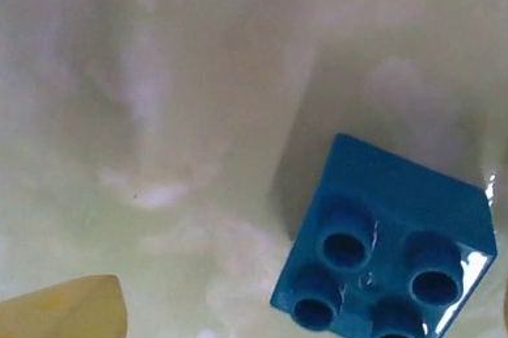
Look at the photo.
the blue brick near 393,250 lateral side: right
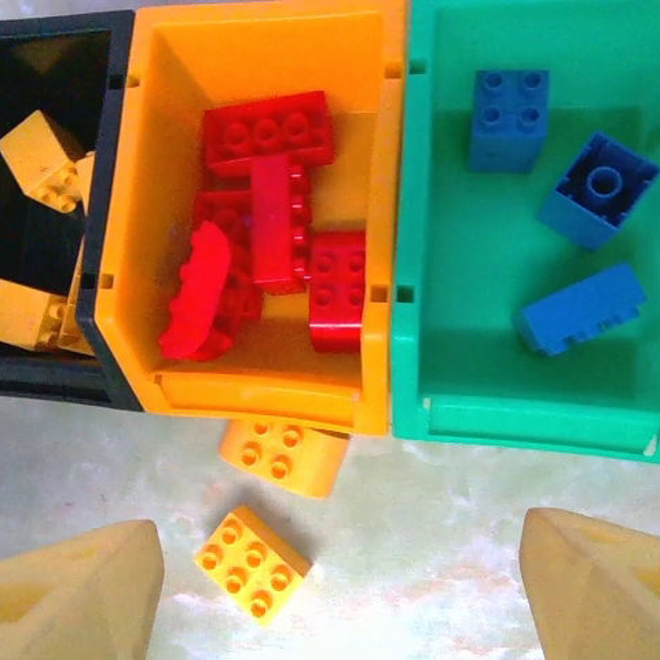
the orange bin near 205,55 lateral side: left
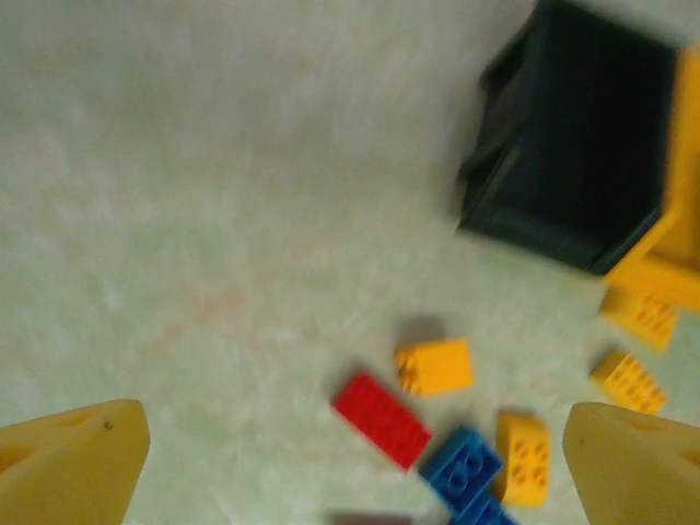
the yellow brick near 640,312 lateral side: right
